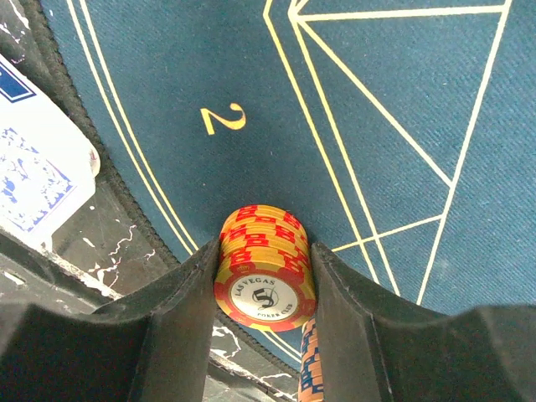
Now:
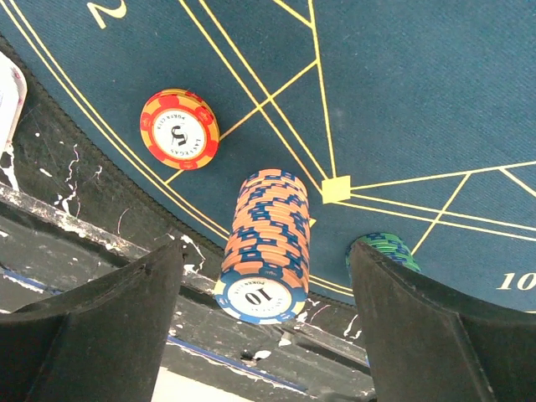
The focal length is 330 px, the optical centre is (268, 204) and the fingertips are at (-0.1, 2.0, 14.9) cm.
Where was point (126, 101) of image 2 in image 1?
[211, 205]
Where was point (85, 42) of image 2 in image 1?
[184, 142]
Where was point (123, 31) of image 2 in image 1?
[234, 142]
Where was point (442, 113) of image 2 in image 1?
out of view
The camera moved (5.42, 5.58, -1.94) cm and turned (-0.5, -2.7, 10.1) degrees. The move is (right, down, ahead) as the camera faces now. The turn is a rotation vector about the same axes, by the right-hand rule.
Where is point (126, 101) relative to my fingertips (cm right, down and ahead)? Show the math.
Match in image 1: (211, 205)
Lens distortion: small
Without the rotation = (211, 205) rotated by (0.5, 2.7, -10.1) degrees = (228, 211)
Disparity in y = 211 - 101 = 110 px
Pixels from centre = 211 - 204 = 7 px
Depth = (focal length * move down - pixels from centre * move ahead) / disparity = (330 * 5.58 - 7 * (-1.94)) / 110 = (1841.4 - (-13.58)) / 110 = 1854.98 / 110 = 16.9 cm
Right of the camera = (x - centre x) * depth / focal length = (126 - 268) * 16.9 / 330 = -7.3 cm
Down from the camera = (y - centre y) * depth / focal length = (101 - 204) * 16.9 / 330 = -5.3 cm
Offset = (right, down, depth) - fingertips = (-7.3, -5.3, 16.9) - (-0.1, 2.0, 14.9) = (-7.2, -7.3, 2.0) cm
Between the fingers? no
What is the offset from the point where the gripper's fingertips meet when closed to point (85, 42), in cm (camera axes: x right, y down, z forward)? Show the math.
Match in image 1: (184, 142)
Lens distortion: small
Without the rotation = (184, 142) rotated by (0.5, 2.7, -10.1) degrees = (191, 154)
Disparity in y = 154 - 42 = 112 px
Pixels from centre = 154 - 204 = -50 px
Depth = (focal length * move down - pixels from centre * move ahead) / disparity = (330 * 5.58 - (-50) * (-1.94)) / 112 = (1841.4 - 97) / 112 = 1744.4 / 112 = 15.6 cm
Right of the camera = (x - centre x) * depth / focal length = (85 - 268) * 15.6 / 330 = -8.7 cm
Down from the camera = (y - centre y) * depth / focal length = (42 - 204) * 15.6 / 330 = -7.7 cm
Offset = (right, down, depth) - fingertips = (-8.7, -7.7, 15.6) - (-0.1, 2.0, 14.9) = (-8.6, -9.7, 0.7) cm
Between the fingers? no
